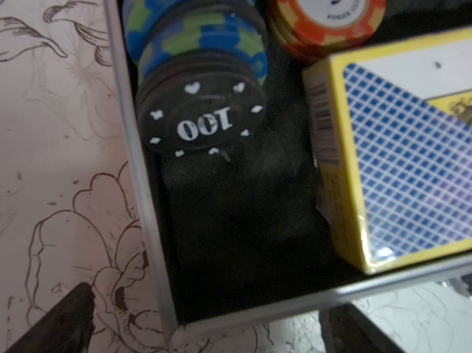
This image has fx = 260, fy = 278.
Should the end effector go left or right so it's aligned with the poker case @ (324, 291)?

Right for the poker case @ (324, 291).

